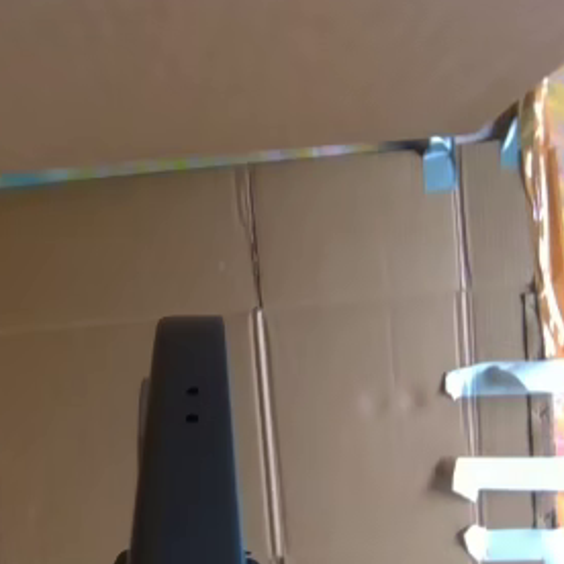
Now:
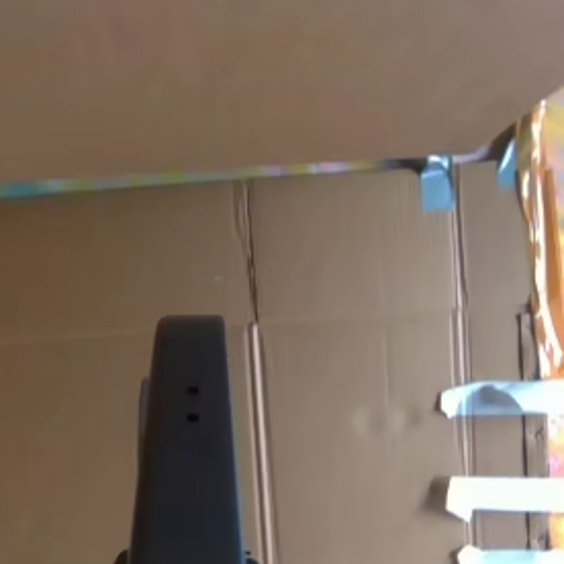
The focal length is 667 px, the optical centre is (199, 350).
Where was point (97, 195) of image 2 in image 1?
[99, 183]
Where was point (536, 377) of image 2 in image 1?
[541, 356]
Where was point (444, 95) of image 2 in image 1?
[444, 75]
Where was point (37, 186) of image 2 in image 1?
[40, 176]
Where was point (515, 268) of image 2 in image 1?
[519, 248]
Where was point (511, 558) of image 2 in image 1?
[518, 537]
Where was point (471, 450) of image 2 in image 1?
[476, 431]
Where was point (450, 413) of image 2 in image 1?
[455, 395]
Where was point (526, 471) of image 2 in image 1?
[532, 450]
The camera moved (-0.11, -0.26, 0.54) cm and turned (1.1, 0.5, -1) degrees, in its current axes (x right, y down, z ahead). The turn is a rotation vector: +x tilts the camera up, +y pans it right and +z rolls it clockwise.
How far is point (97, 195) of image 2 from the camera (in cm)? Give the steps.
Same point in image 1: (99, 183)
Lens distortion: small
With the camera's turn undone = (99, 183) rotated by (-1.1, -0.5, 1) degrees = (96, 195)
Shift in x = 96 - 97 = -1 px, too small to triangulate
Depth: about 96.6 cm
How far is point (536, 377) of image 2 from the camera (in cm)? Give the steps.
Same point in image 1: (541, 356)
Lens distortion: small
With the camera's turn undone = (541, 356) rotated by (-1.1, -0.5, 1) degrees = (534, 375)
Shift in x = 534 - 536 = -2 px, too small to triangulate
Depth: about 97.3 cm
